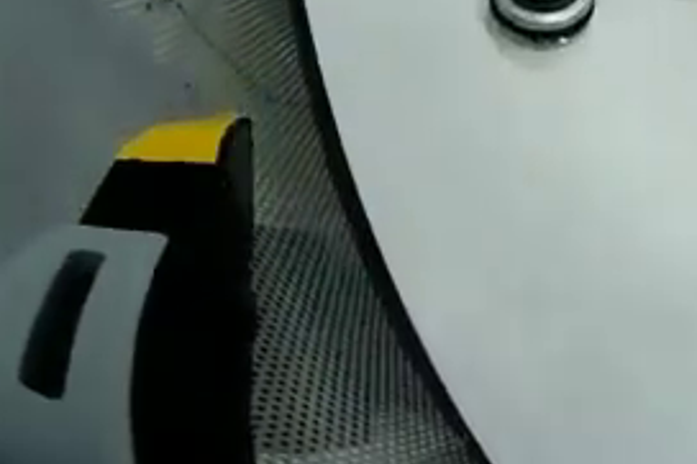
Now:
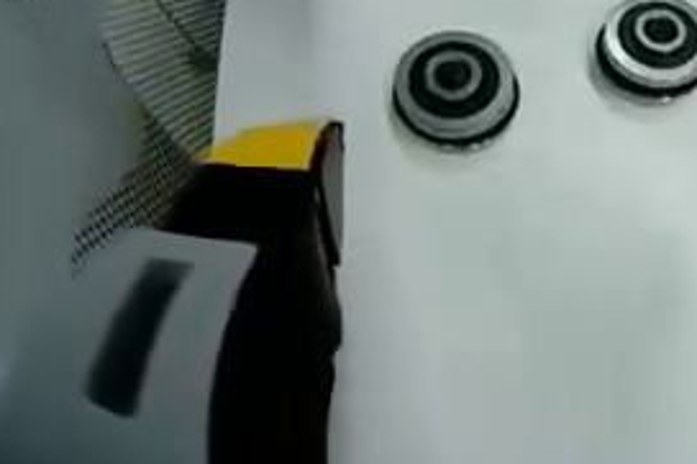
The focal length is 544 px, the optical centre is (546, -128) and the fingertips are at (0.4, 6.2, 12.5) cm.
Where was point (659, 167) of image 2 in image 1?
out of view
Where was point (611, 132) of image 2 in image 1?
[664, 8]
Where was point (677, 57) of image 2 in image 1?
out of view
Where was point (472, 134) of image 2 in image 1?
[567, 25]
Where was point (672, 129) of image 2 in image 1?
out of view
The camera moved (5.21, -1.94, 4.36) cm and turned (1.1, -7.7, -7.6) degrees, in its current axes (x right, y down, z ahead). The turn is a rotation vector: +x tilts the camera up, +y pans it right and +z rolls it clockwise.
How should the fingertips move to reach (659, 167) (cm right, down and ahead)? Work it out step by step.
In image 1: out of view, so can't triangulate
Estimated depth ≈ 16.3 cm
Right of the camera ≈ 3.9 cm
Down from the camera ≈ 10.1 cm
From the fingertips = (right, down, depth) - fingertips = (3.9, 10.1, 16.3) - (0.4, 6.2, 12.5) = (3.5, 3.9, 3.8) cm
Would the fingertips close on that exact spot? no
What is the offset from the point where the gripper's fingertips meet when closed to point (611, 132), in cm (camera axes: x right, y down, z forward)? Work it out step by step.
In image 1: (664, 8)
Lens distortion: large, but it has little effect on this depth
With the camera's turn undone = (664, 8) rotated by (-1.1, 7.7, 7.6) degrees = (723, 44)
Parallax in x = 723 - 611 = 112 px
Pixels from centre = 723 - 546 = 177 px
Depth = (focal length · move right - pixels from centre · move ahead) / parallax = (544 · 5.21 - 177 · 4.36) / 112 = (2834.24 - 771.72) / 112 = 2062.52 / 112 = 18.4 cm
Right of the camera ≈ 2.4 cm
Down from the camera ≈ 9.6 cm
From the fingertips = (right, down, depth) - fingertips = (2.4, 9.6, 18.4) - (0.4, 6.2, 12.5) = (2.0, 3.4, 5.9) cm
Would the fingertips close on that exact spot? no
